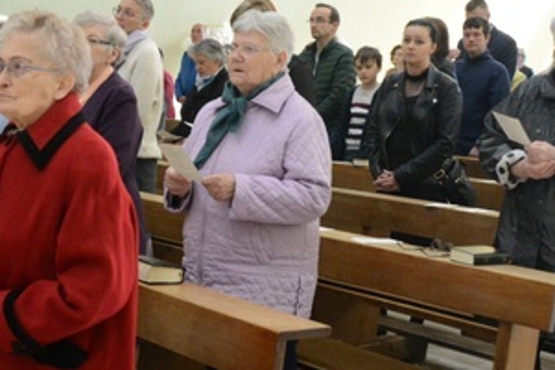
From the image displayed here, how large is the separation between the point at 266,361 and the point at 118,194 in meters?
0.67

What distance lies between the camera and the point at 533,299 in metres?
3.12

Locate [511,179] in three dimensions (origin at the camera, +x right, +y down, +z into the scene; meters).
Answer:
(0.79, -0.02, 3.60)

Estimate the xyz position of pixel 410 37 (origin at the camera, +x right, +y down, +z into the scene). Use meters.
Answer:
(0.58, -0.65, 4.61)

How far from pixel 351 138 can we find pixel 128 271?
4673 millimetres

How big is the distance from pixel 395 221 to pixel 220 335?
7.34ft

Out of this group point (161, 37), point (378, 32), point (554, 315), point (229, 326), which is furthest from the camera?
point (378, 32)

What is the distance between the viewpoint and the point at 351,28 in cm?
1329

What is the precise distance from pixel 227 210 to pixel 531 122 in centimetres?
124

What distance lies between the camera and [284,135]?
3.02 m

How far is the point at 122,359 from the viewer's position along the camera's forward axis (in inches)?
77.5

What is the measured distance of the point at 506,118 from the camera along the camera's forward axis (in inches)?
138

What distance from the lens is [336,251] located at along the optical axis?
12.4 feet

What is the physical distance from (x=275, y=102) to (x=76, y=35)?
3.53ft

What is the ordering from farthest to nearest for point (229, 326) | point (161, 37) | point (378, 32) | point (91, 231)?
1. point (378, 32)
2. point (161, 37)
3. point (229, 326)
4. point (91, 231)

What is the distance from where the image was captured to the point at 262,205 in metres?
2.90

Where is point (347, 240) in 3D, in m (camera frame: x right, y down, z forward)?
(0.25, 0.20, 3.78)

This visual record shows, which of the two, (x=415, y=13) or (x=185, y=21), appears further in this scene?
(x=415, y=13)

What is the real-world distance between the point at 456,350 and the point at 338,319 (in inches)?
36.1

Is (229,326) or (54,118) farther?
(229,326)

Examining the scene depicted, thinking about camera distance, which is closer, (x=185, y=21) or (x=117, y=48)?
(x=117, y=48)

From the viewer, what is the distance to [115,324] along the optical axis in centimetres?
196

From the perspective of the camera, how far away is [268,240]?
304 cm
